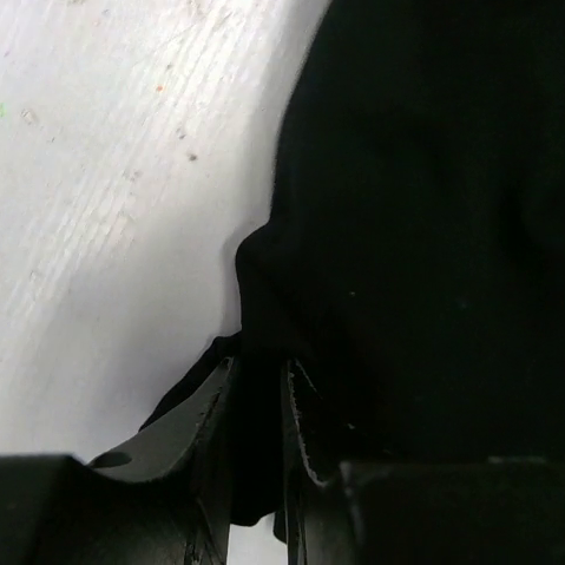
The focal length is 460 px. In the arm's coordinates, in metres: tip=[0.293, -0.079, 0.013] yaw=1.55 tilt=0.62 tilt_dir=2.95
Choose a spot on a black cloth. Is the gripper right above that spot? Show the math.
Black cloth: at (452, 261)
Where the gripper would land: (263, 361)
Gap right in the image ≈ 0.059 m
Gap up in the image ≈ 0.032 m
Image right, in the arm's axes = (cos(yaw), sin(yaw)) = (cos(1.55), sin(1.55)) = (0.021, 1.000)
Image up, in the arm's axes = (-sin(yaw), cos(yaw)) = (-1.000, 0.021)
Move = gap right · image right + gap up · image up = 0.059 · (0.021, 1.000) + 0.032 · (-1.000, 0.021) = (-0.031, 0.060) m
Goal = tip + move = (0.293, -0.079) + (-0.031, 0.060) = (0.262, -0.019) m
Distance to move = √((-0.031)² + 0.060²) = 0.068 m
Lined up (within 0.02 m)? 0.068 ≥ 0.02, so no
